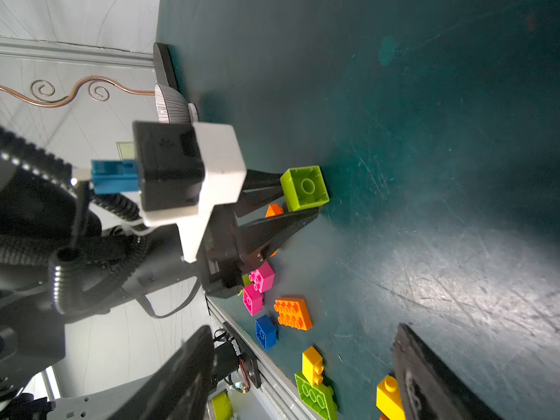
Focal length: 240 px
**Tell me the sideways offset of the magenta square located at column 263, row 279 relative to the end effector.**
Left 52 millimeters.

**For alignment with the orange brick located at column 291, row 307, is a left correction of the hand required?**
Yes.

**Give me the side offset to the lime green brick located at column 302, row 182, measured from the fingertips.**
Right 2 millimeters.

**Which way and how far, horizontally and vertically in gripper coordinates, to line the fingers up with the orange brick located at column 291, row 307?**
Left 11 millimeters, then down 145 millimeters.

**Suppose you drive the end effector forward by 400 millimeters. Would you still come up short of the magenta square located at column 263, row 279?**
No.

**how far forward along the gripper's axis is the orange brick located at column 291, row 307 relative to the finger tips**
143 millimeters.

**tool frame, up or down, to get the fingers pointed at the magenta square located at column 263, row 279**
Down.

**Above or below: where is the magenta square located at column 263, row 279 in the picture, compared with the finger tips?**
Above.

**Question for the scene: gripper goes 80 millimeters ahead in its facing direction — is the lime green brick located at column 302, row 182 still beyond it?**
Yes.

